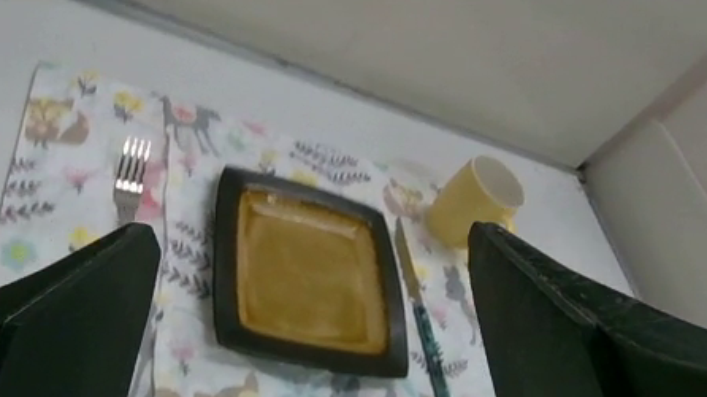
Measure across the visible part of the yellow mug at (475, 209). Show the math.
Physical size ≈ 11.4 cm
Edge pixels: (443, 242), (512, 173)
Size in the image = sqrt((512 - 443)^2 + (242 - 173)^2) = 98 px
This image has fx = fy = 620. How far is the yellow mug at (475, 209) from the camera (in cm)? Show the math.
Depth = focal length * physical size / size in the image = 620 * 11.4 / 98 = 72.1 cm
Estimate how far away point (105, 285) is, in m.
0.12
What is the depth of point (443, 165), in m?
0.86
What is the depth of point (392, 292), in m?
0.62
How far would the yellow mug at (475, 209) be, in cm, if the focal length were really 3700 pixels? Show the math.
Depth = focal length * physical size / size in the image = 3700 * 11.4 / 98 = 430.4 cm
